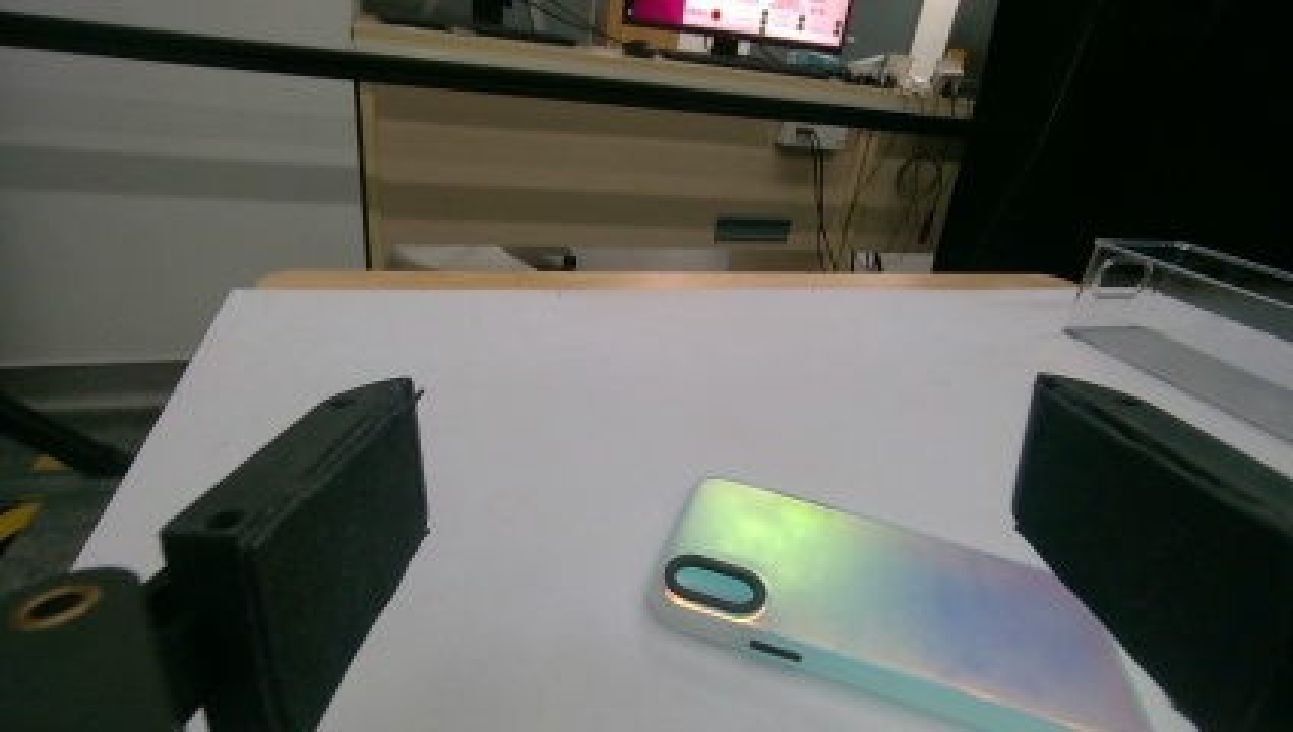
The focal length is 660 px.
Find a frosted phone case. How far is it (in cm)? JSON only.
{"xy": [858, 602], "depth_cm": 22.3}
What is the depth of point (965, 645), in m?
0.213
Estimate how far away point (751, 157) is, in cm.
159.1
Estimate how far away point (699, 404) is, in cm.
34.2
